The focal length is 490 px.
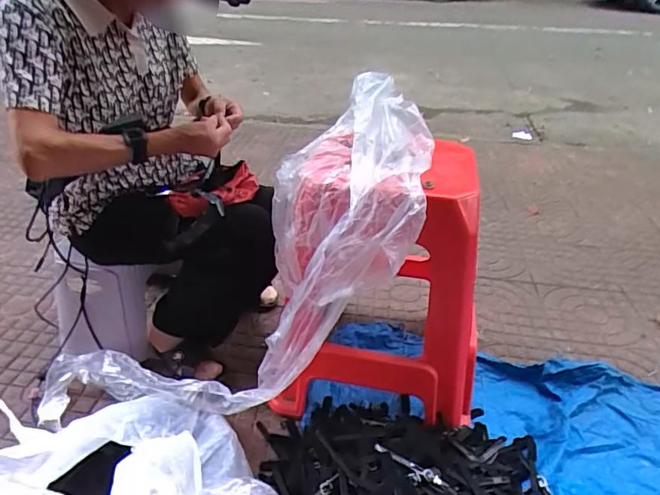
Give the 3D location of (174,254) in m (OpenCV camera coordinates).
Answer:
(-0.308, 0.014, 0.974)

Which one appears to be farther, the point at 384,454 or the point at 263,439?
the point at 263,439

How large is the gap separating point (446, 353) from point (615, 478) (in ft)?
1.28

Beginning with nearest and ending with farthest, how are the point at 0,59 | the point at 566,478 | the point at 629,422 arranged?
the point at 0,59 < the point at 566,478 < the point at 629,422

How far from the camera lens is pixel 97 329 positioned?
107.1 centimetres

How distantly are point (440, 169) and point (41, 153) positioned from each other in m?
0.65

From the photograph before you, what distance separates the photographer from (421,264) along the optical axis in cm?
116.9

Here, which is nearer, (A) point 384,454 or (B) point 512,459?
(A) point 384,454

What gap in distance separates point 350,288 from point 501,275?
2.797 feet

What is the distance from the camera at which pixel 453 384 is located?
91.9 centimetres

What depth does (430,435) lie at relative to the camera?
0.85 metres

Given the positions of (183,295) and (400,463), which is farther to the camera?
(183,295)

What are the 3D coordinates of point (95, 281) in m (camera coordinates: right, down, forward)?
(-0.491, 0.072, 1.026)

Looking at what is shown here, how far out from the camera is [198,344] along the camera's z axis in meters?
1.11

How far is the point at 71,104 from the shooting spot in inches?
33.44

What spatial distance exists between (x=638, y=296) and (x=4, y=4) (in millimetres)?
1653

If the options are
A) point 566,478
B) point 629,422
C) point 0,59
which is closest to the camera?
point 0,59

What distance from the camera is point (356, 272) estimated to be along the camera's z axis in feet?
2.62

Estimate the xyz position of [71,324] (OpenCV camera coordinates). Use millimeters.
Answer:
(-570, 170, 1084)

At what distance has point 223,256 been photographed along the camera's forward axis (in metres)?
0.96

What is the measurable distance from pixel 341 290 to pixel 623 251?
129.6 centimetres

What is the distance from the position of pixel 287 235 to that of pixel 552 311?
88.7 cm

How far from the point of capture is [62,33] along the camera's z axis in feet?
2.63
